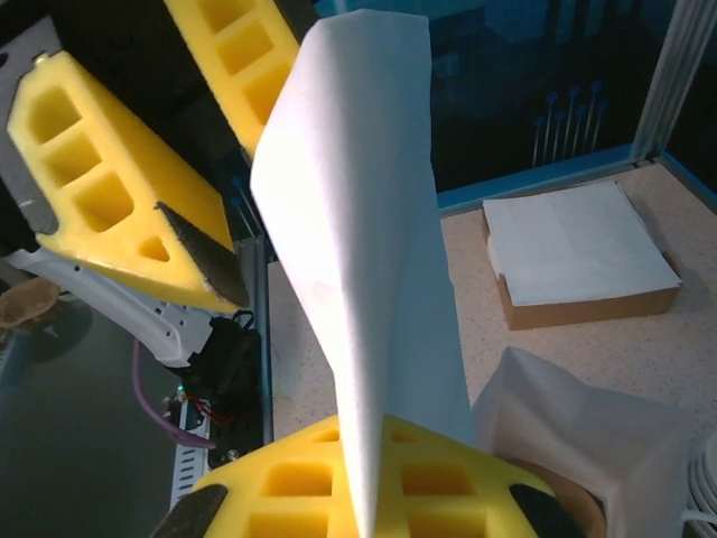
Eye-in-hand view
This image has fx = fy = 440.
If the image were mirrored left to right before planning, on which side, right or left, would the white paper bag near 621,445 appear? Left.
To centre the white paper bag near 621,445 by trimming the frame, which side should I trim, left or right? Left.
